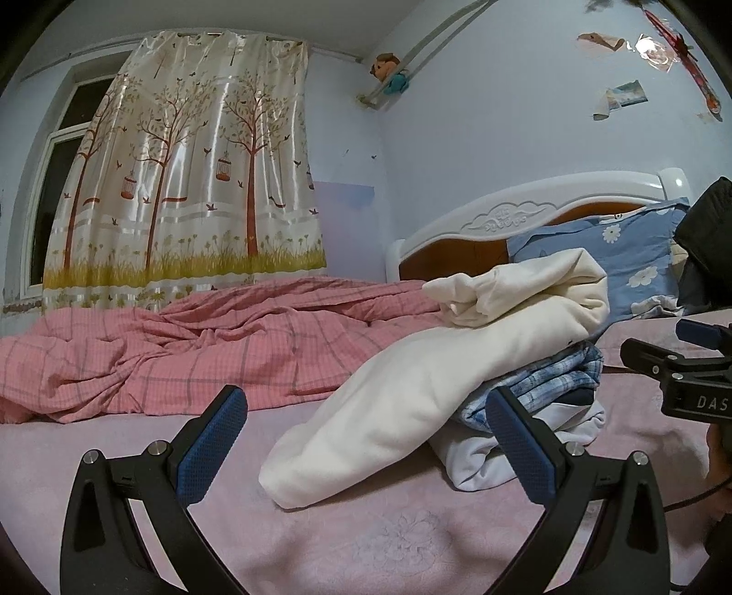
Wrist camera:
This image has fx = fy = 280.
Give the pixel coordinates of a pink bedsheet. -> (366, 539)
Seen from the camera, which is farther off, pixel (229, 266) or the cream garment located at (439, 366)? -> pixel (229, 266)
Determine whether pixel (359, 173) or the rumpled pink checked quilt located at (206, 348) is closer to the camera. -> the rumpled pink checked quilt located at (206, 348)
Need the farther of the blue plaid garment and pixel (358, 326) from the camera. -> pixel (358, 326)
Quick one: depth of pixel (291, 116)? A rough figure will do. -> approx. 1250 mm
